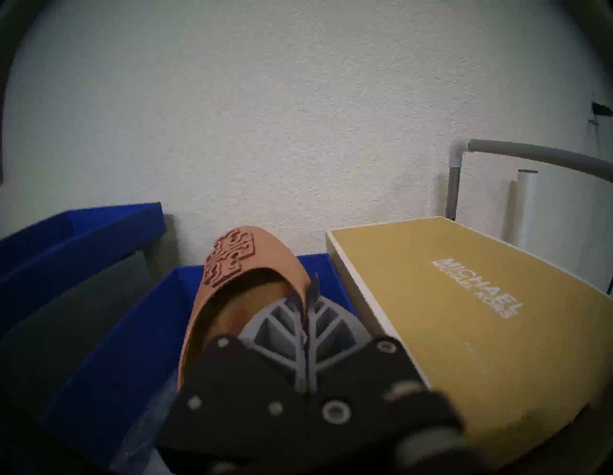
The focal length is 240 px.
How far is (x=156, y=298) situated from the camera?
0.192m

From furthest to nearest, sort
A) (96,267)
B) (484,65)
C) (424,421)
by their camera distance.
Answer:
1. (484,65)
2. (96,267)
3. (424,421)

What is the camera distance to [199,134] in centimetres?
26.5

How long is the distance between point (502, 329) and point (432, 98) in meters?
0.289

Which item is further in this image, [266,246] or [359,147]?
[359,147]

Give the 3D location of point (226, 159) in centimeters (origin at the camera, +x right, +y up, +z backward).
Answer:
(-9.3, 9.0, -27.8)

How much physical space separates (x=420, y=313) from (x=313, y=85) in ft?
0.856

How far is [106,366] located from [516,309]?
243 millimetres

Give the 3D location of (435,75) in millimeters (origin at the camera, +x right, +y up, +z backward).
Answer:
(169, 200, -261)

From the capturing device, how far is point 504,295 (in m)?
0.118

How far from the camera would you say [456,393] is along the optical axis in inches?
2.78

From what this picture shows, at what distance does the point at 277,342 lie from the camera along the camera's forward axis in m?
0.094

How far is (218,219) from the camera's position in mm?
301

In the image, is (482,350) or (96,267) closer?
(482,350)

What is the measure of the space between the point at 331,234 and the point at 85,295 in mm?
226

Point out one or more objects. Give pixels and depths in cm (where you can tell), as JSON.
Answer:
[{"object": "shoe", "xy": [232, 265]}, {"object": "box", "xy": [115, 348], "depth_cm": 13.3}]

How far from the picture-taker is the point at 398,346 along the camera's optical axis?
0.241 ft

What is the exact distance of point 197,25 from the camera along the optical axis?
0.223 meters
